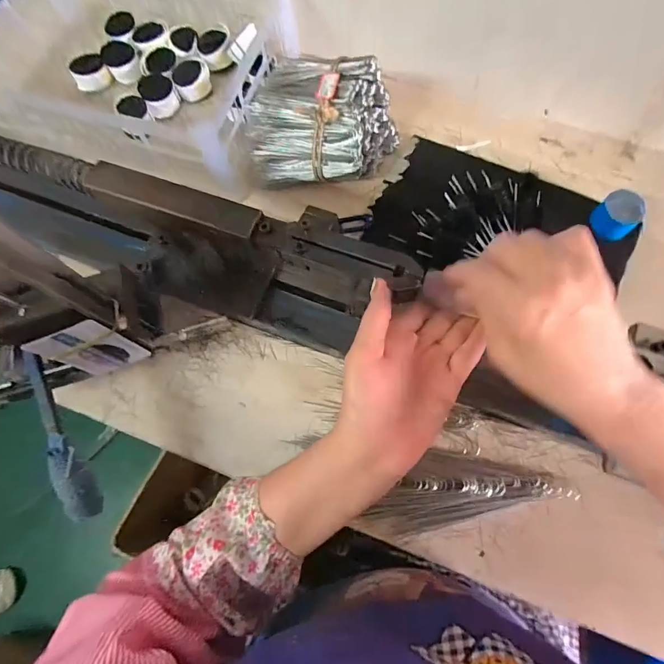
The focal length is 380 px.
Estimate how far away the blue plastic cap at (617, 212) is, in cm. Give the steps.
Edge pixels: (596, 237), (639, 194)
Real span ≈ 7.6 cm
Span in the image = √((639 - 596)² + (237 - 194)²) = 61 px
Distance = focal length × real span / span in the image = 380 × 7.6 / 61 = 47.3 cm
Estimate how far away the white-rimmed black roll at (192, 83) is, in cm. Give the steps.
Edge pixels: (192, 59), (192, 103)
Real span ≈ 6.5 cm
Span in the image = 103 - 59 = 44 px
Distance = focal length × real span / span in the image = 380 × 6.5 / 44 = 56.1 cm
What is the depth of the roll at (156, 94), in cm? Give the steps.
Edge pixels: (149, 74), (170, 118)
Real span ≈ 7.1 cm
Span in the image = √((170 - 149)² + (118 - 74)²) = 49 px
Distance = focal length × real span / span in the image = 380 × 7.1 / 49 = 55.1 cm
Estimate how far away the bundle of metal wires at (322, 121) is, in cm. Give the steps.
Edge pixels: (245, 133), (398, 132)
Real span ≈ 20.2 cm
Span in the image = √((398 - 245)² + (133 - 132)²) = 153 px
Distance = focal length × real span / span in the image = 380 × 20.2 / 153 = 50.2 cm
